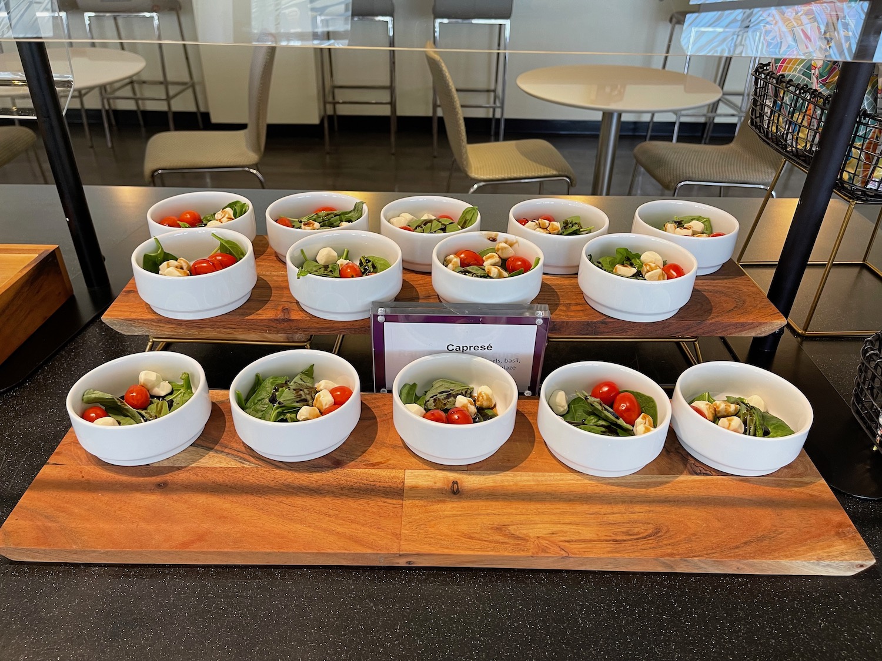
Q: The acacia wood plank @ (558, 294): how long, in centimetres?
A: 70.9 cm
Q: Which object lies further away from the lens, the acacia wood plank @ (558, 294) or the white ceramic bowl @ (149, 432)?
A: the acacia wood plank
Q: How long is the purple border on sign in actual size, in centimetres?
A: 17.7 cm
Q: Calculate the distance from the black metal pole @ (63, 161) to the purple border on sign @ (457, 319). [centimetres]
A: 53.2 cm
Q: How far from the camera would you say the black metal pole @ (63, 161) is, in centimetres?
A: 105.7 cm
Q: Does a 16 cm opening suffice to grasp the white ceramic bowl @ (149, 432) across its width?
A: yes
